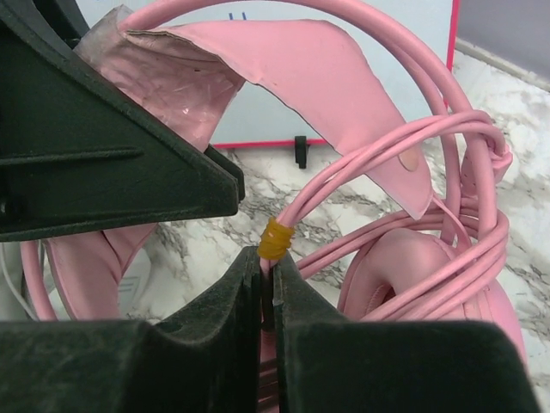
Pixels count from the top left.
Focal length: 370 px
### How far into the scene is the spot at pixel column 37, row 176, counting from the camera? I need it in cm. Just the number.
12.1

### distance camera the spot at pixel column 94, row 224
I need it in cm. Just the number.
12.0

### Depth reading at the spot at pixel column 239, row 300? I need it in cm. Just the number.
9.1

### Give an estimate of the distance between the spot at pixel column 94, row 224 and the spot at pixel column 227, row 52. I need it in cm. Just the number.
6.8

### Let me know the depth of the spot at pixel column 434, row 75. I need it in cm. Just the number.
12.1

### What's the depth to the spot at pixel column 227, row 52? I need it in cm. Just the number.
10.5

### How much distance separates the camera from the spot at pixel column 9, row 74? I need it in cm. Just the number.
11.2

